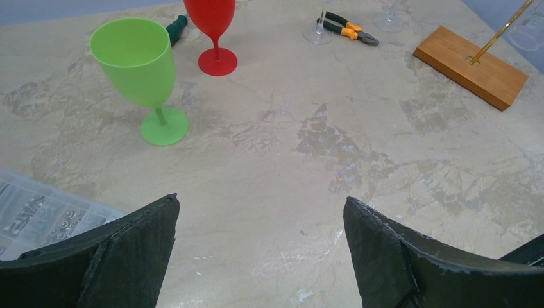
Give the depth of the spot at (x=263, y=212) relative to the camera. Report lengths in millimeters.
395 mm
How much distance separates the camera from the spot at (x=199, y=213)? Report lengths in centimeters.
38.4 cm
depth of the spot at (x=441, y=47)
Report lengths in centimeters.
59.1 cm
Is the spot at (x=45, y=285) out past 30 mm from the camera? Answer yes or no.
yes
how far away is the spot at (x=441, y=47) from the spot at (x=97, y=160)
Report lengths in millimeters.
695 mm
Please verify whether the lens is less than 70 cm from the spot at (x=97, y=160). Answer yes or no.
yes
